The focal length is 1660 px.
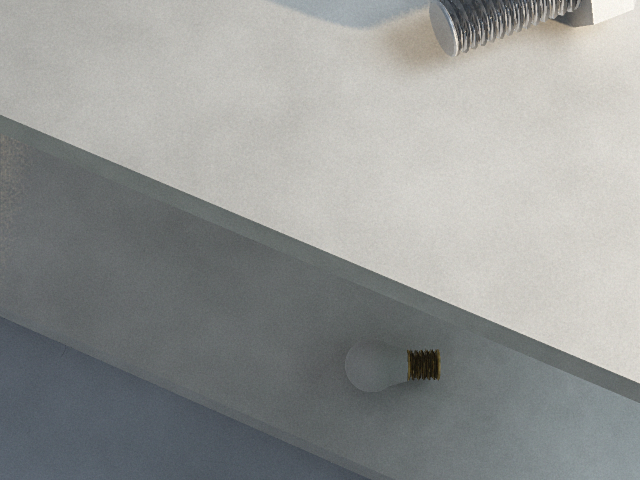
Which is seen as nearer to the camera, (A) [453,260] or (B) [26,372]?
(A) [453,260]

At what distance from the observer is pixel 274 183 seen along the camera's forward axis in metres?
0.527

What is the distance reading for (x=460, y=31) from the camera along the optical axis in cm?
52.7

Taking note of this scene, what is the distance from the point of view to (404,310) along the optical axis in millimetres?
734

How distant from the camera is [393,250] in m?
0.519

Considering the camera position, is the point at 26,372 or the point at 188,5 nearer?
the point at 188,5

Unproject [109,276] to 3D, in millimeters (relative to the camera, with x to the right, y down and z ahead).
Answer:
(-93, 16, 738)

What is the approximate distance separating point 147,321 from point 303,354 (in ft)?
0.230

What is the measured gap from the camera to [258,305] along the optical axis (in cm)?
73.4

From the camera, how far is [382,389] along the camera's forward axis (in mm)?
708

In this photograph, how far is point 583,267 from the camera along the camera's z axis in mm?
518

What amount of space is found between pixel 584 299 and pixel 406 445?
213 millimetres

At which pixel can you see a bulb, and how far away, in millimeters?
[388, 365], 702 millimeters

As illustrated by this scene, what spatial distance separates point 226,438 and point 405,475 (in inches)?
3.19

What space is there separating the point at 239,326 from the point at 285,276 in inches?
1.23

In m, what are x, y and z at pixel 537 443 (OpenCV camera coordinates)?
(0.093, 0.087, 0.711)

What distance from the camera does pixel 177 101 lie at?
1.766 ft

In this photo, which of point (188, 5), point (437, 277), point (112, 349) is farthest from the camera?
point (112, 349)
